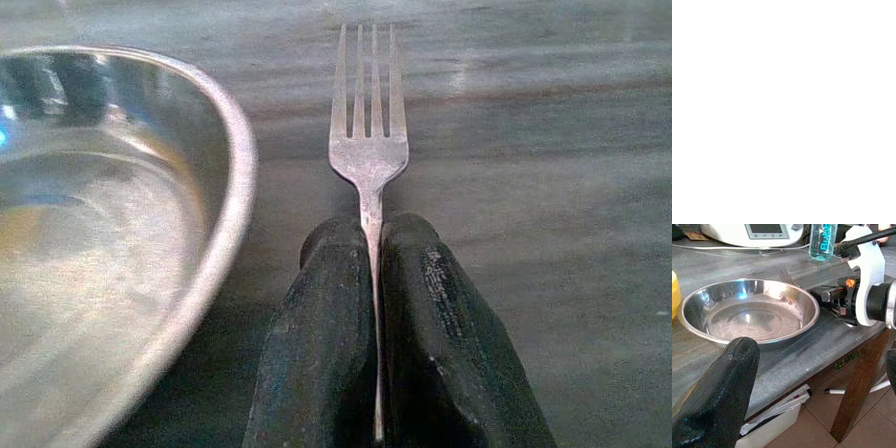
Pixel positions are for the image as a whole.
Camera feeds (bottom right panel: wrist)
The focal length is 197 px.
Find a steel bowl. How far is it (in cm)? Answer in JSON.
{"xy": [750, 313], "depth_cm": 26.8}
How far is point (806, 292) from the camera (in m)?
0.280
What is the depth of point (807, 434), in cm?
86.4
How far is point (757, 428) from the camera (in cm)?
63.9
